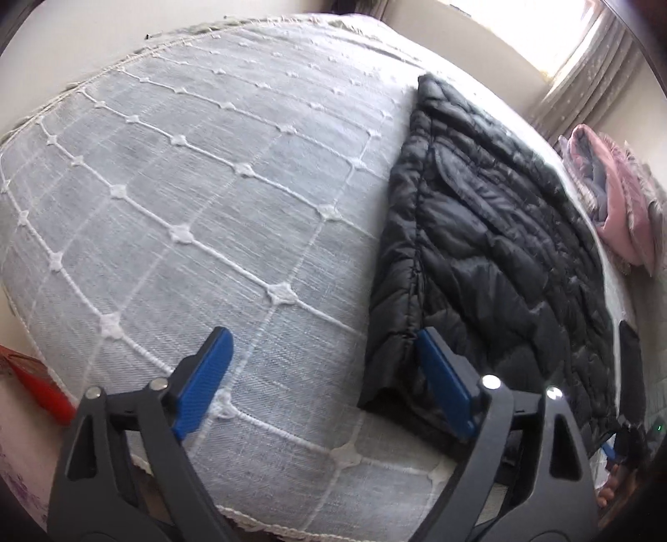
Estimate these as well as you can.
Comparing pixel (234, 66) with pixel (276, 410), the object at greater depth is pixel (234, 66).
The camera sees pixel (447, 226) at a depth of 18.0 centimeters.
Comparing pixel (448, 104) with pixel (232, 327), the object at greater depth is pixel (448, 104).
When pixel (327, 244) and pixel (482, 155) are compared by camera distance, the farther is pixel (482, 155).
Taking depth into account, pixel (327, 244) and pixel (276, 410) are 10.8 centimeters apart.
